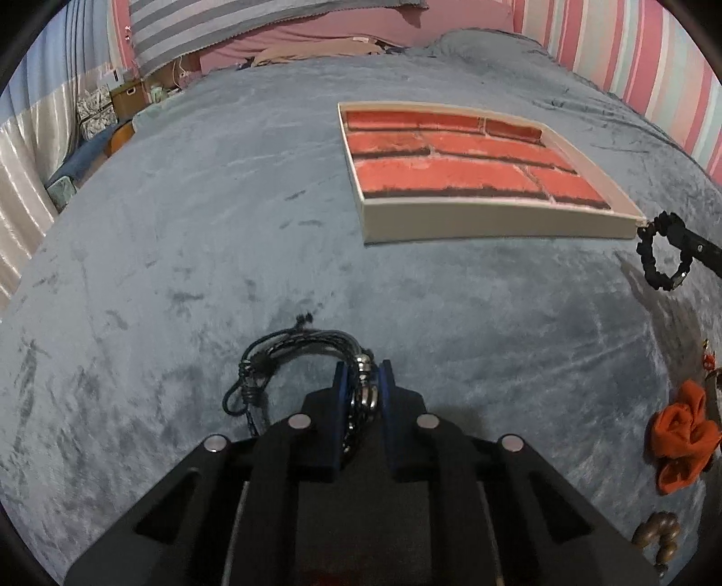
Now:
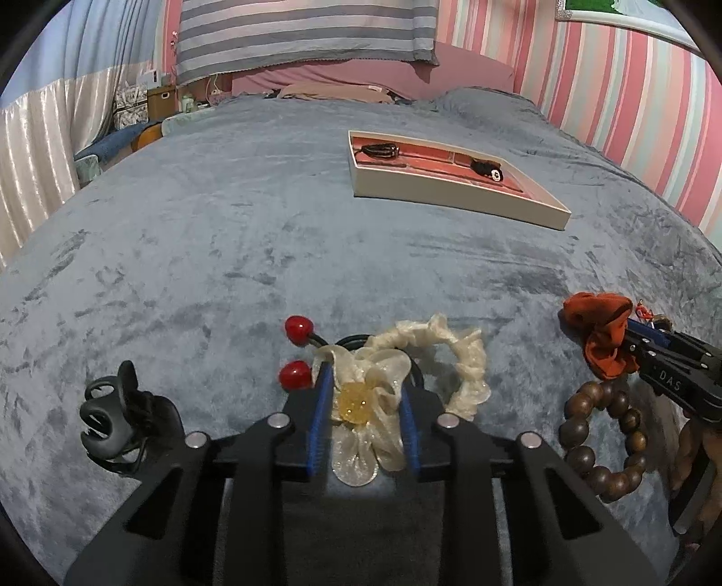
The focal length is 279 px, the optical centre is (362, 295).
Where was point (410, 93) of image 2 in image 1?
[401, 40]
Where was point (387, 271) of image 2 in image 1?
hidden
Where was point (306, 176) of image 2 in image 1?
[283, 202]
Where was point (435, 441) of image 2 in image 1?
on the gripper
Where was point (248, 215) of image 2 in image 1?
[200, 326]
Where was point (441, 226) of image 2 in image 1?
[514, 298]
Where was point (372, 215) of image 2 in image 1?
[405, 297]
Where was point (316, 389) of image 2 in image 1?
on the gripper
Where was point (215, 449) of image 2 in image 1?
on the gripper
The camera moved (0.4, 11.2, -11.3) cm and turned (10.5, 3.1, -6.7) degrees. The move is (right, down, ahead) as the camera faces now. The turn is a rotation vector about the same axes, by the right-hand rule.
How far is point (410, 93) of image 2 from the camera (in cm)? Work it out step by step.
Same point in image 1: (401, 40)
Lens distortion: too large to triangulate
Depth ≈ 148.8 cm
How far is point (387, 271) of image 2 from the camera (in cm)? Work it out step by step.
Same point in image 1: hidden, so can't triangulate
Depth ≈ 20.6 cm
